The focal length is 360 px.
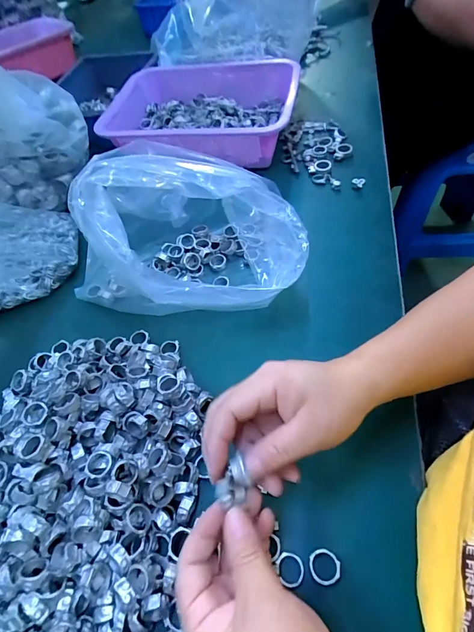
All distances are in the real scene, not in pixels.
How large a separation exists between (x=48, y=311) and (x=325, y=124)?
0.519 m

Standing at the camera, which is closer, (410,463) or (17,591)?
(17,591)

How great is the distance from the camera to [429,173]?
934 mm

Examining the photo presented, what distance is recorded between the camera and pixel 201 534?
0.735ft

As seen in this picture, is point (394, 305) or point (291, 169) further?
point (291, 169)

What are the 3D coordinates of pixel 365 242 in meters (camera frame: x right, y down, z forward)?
(0.170, -0.097, 0.480)

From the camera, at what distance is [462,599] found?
188 millimetres

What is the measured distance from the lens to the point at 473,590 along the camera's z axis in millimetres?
183

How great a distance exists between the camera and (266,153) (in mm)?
534

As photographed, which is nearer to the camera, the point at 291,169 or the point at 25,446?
the point at 25,446

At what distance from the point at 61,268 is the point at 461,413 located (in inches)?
19.29

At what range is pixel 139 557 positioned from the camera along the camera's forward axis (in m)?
0.276

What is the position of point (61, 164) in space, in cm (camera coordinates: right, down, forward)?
(-24.3, -21.0, 50.2)

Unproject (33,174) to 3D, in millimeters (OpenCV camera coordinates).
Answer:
(-273, -191, 489)

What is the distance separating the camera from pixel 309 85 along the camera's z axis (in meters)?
0.691

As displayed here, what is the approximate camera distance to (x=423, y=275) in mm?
1152

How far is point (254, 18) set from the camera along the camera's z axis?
2.456ft

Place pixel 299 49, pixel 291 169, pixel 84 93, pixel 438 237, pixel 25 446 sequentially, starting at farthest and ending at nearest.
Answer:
pixel 438 237, pixel 84 93, pixel 299 49, pixel 291 169, pixel 25 446

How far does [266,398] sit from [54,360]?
10.48 inches

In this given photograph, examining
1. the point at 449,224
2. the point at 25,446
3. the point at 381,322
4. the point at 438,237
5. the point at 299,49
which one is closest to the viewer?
the point at 25,446

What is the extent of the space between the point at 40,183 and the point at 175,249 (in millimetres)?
217

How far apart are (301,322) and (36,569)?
0.324 metres

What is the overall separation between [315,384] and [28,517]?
22.9cm
